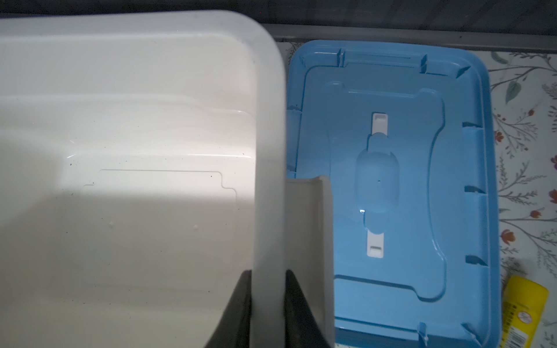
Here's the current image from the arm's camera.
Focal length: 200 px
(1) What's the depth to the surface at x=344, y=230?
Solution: ~23.2 cm.
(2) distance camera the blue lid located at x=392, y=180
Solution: ~23.7 cm.
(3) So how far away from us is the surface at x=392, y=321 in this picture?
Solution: ~21.6 cm.
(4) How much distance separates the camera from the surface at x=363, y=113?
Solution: ~25.3 cm.
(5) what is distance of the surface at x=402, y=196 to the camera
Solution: ~23.4 cm.
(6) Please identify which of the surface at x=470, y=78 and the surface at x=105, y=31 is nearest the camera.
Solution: The surface at x=105, y=31.
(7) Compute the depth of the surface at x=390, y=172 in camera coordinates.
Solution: ~23.9 cm.
